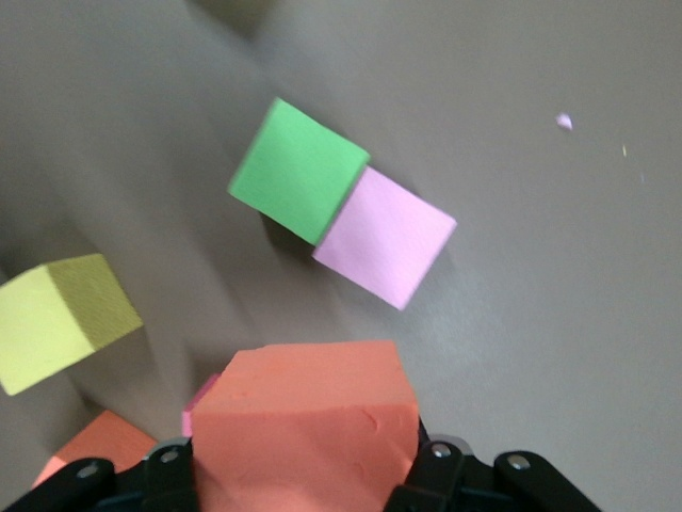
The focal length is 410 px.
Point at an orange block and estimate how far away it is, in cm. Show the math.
Pixel: (304, 427)
Endpoints: (193, 426), (417, 426)
Apparent size = 417 - 193 = 224 px
Actual size ≈ 5.8 cm
Depth = focal length · actual size / apparent size = 410 · 5.8 / 224 = 10.6 cm
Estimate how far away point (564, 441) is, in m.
0.31
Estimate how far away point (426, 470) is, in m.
0.10
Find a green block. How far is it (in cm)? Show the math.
Pixel: (299, 171)
Endpoints: (252, 145), (343, 200)
Apparent size = √((343 - 252)² + (200 - 145)²) = 106 px
Actual size ≈ 5.9 cm
Depth = focal length · actual size / apparent size = 410 · 5.9 / 106 = 22.8 cm
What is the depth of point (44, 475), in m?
0.26
